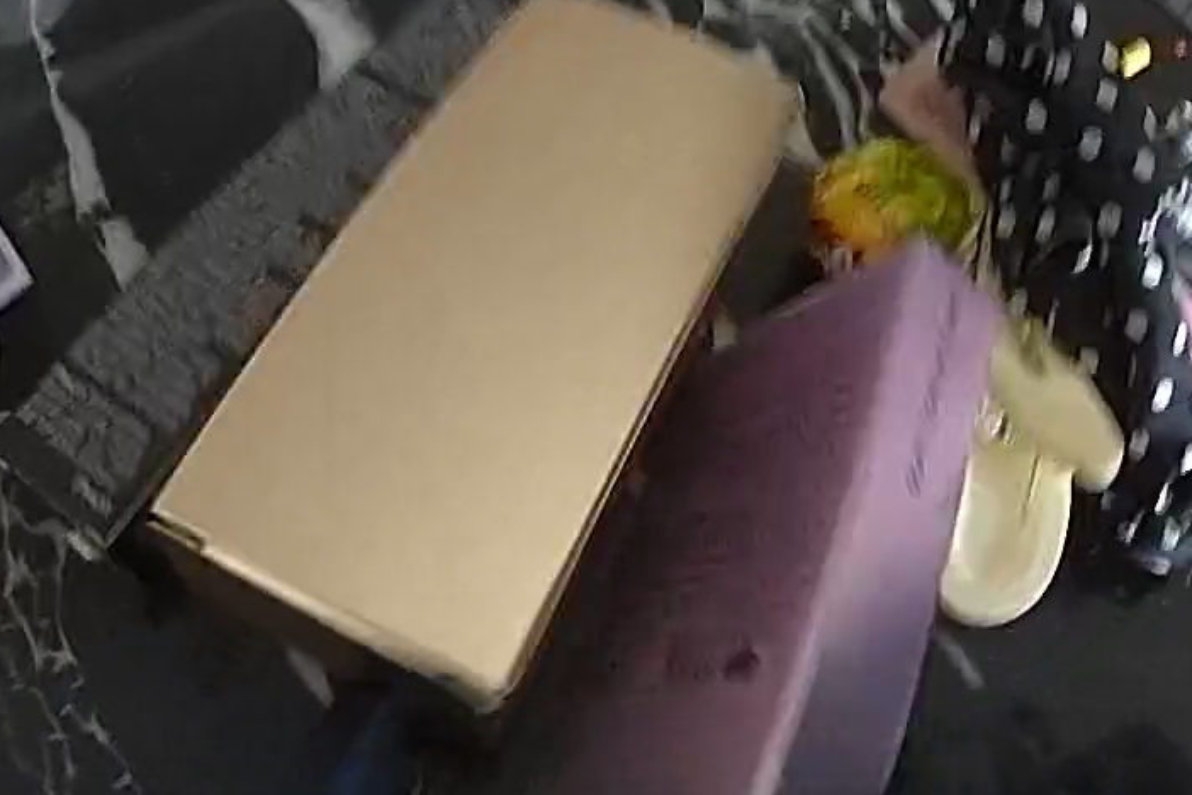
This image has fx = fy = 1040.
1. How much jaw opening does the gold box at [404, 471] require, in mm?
Around 44 mm
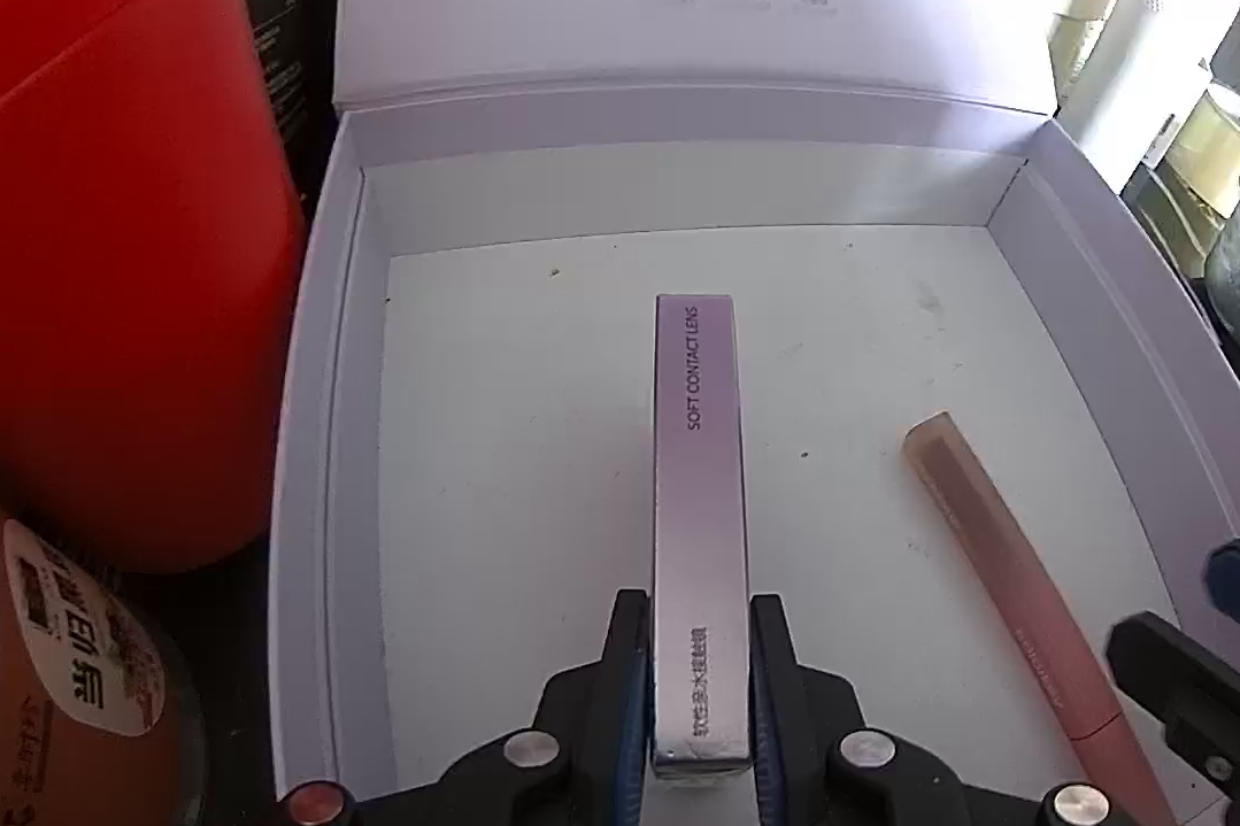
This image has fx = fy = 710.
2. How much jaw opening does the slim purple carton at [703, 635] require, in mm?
Around 15 mm
